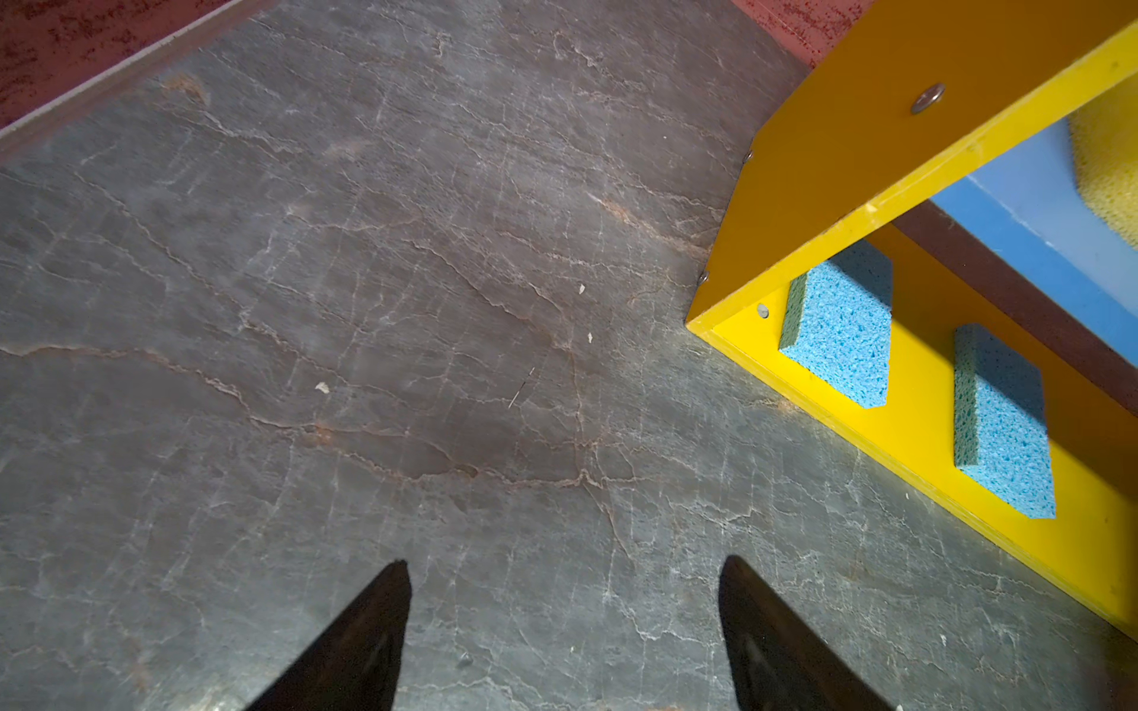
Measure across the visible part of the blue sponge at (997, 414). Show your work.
Actual size ≈ 12.4 cm
Opposite edges: (988, 331), (1007, 503)
Size in pixels = sqrt((1007 - 988)^2 + (503 - 331)^2) = 173 px
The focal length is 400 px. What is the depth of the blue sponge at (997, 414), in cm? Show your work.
Distance = focal length * actual size / size in pixels = 400 * 12.4 / 173 = 28.7 cm
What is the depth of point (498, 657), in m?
0.174
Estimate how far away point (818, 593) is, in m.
0.233
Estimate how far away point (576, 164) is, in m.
0.272
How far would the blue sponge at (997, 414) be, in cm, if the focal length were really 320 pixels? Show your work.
Distance = focal length * actual size / size in pixels = 320 * 12.4 / 173 = 22.9 cm
